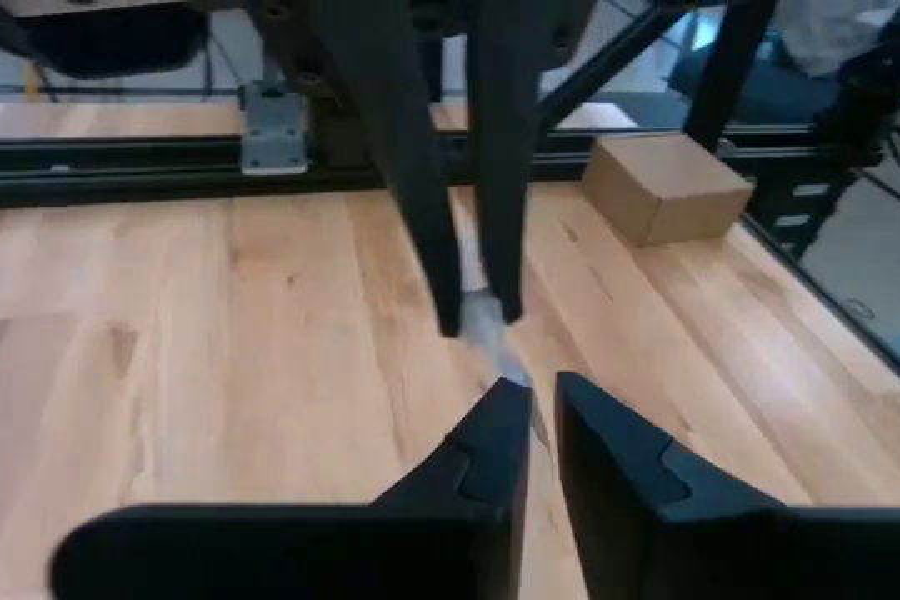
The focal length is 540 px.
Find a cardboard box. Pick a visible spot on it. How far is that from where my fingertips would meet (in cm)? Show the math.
Where the fingertips would meet: at (547, 399), depth ≈ 11.0 cm
Cardboard box: at (662, 189), depth ≈ 45.0 cm
Forward = object depth - fingertip depth = 45.0 - 11.0 = 34.0 cm
Right of the fingertips ≈ 12.7 cm
Down from the fingertips ≈ -11.6 cm
Distance = √(forward² + right² + down²) = √(34.0² + 12.7² + (-11.6)²) = 38.1 cm
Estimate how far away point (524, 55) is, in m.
0.104
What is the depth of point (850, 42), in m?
1.720
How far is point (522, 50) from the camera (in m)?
0.104
